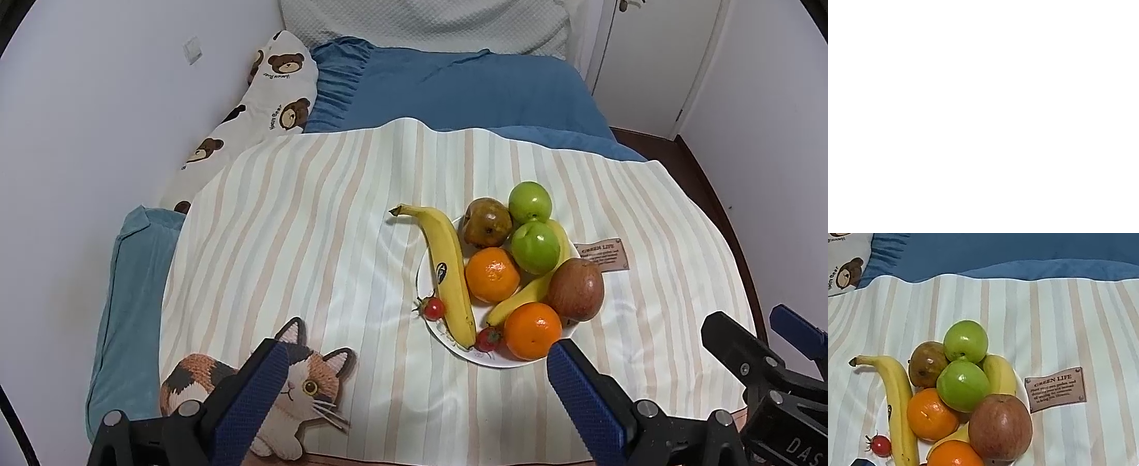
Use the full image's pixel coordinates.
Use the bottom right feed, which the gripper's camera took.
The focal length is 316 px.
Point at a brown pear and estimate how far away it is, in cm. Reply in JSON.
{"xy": [927, 364], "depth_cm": 37.7}
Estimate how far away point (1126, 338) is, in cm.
40.6
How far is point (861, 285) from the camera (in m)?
1.11
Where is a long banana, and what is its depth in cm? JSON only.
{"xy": [899, 412], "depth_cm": 38.0}
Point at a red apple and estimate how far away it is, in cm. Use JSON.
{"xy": [1000, 428], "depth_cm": 30.5}
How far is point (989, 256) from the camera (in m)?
1.12
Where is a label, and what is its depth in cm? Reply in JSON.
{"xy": [1054, 389], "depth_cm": 38.3}
